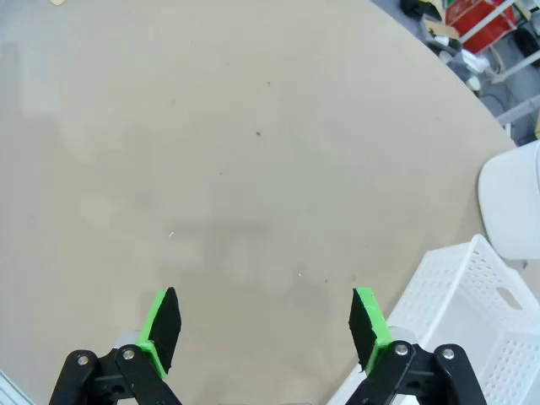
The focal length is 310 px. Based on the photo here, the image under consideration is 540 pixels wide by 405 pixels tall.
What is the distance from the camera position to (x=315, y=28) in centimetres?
29.3

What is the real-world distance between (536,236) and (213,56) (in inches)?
14.70

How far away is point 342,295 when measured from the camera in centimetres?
25.8

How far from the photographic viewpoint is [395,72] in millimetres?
305

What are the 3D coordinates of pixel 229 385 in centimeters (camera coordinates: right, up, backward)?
(-3.5, -14.9, -23.0)

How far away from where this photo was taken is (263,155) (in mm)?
262

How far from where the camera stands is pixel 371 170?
0.28 m

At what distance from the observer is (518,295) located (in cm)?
22.5

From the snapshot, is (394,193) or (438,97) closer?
(394,193)

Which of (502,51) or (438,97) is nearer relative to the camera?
(438,97)

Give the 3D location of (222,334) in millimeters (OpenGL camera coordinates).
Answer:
(-40, -102, -235)

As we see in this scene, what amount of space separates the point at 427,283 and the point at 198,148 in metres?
0.23

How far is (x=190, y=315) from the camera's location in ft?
0.76

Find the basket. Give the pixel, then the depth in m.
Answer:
(498,338), 0.287 m

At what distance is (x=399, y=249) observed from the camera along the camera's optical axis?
0.902ft

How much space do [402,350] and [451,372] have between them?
1.9 cm

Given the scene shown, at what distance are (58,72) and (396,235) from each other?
373 mm

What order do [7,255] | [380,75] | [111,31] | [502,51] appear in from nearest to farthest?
[7,255] → [111,31] → [380,75] → [502,51]
